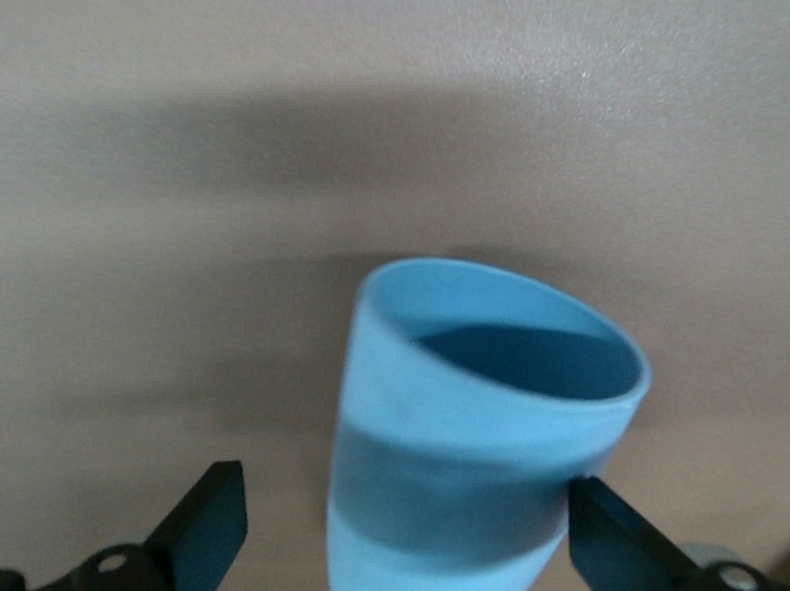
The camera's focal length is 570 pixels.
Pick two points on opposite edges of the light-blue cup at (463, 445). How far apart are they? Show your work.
Real span ≈ 6.9 cm
Edges: (336, 426), (602, 466)
Span in the image = √((602 - 336)² + (466 - 426)²) = 269 px
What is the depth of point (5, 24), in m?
0.159
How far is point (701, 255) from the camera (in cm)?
17.6
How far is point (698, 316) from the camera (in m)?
0.181
